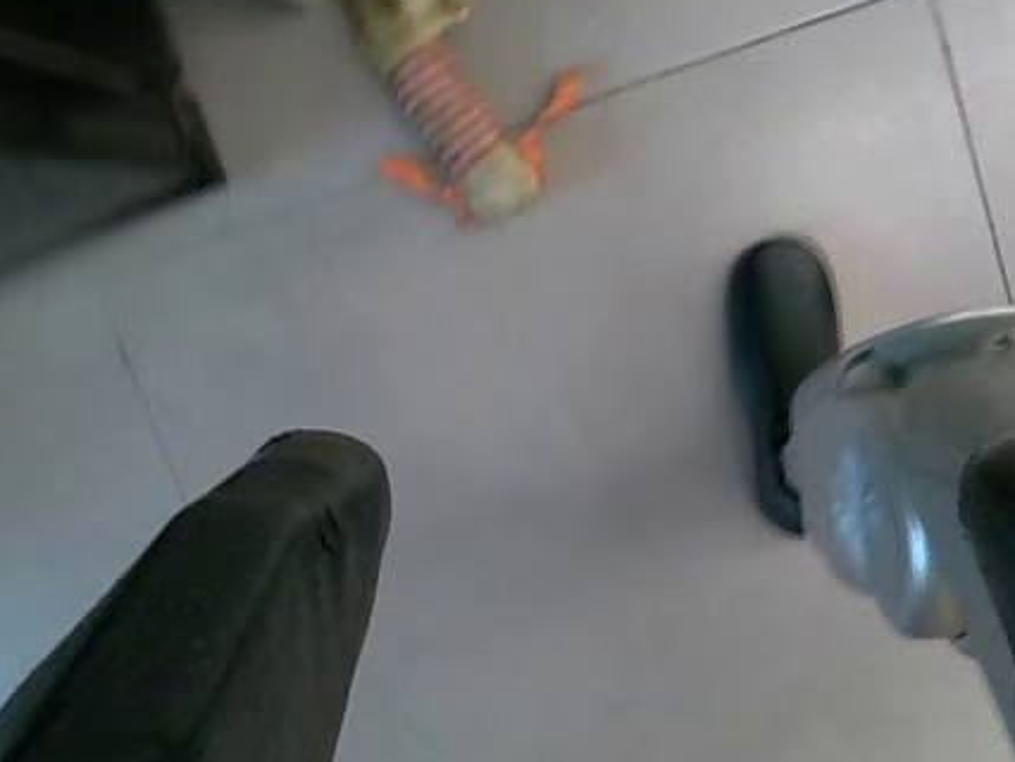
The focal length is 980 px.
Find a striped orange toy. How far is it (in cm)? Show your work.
Pixel: (451, 96)
Edges: (346, 11), (543, 177)
Apparent size = sqrt((543 - 346)^2 + (177 - 11)^2) = 258 px
Physical size ≈ 14.9 cm
Depth = focal length * physical size / apparent size = 980 * 14.9 / 258 = 56.6 cm
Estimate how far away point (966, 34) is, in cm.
57.1
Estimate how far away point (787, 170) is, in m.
0.59
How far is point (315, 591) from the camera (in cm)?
7.9
